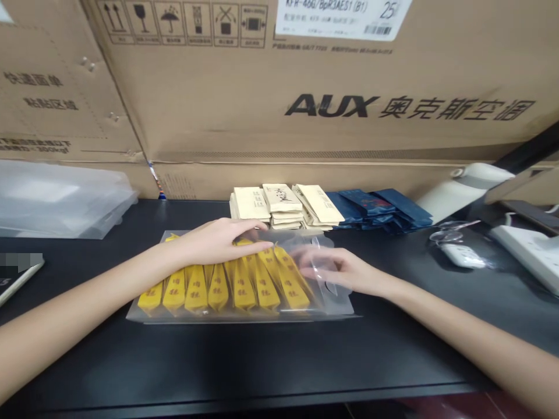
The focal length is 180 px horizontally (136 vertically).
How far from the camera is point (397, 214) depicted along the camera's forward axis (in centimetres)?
40.8

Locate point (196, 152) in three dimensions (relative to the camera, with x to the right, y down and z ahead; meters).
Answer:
(-0.151, -0.138, 0.312)

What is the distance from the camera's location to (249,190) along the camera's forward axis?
1.245ft

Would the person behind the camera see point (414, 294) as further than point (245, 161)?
No

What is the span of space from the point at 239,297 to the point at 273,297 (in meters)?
0.039

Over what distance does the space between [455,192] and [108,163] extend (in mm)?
676

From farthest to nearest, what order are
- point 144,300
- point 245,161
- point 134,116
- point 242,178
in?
point 242,178
point 245,161
point 134,116
point 144,300

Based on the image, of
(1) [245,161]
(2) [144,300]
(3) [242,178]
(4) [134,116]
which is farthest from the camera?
(3) [242,178]

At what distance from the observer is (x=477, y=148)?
46.3 centimetres

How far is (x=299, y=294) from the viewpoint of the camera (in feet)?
0.736

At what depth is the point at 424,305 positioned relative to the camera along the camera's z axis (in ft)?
0.826

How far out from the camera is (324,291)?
0.763 feet

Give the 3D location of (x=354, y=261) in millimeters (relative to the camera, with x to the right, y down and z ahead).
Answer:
(97, 93, 271)

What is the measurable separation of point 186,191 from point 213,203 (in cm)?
8.4

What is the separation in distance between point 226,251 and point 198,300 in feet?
0.251

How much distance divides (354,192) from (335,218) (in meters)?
0.139

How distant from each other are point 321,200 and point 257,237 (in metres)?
0.163

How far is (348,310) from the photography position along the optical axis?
0.225 meters

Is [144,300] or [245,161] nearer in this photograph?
[144,300]

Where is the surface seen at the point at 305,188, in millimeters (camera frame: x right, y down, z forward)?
(50, -56, 392)

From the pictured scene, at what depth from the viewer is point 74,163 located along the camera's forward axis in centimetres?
27.9

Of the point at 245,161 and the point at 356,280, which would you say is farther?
the point at 245,161

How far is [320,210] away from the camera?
361 millimetres
